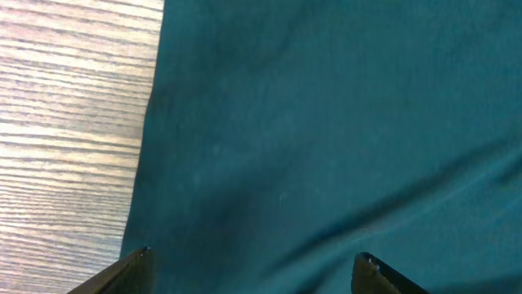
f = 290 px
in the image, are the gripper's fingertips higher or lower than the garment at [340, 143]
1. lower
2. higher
1.
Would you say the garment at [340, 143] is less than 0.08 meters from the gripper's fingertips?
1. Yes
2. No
2.
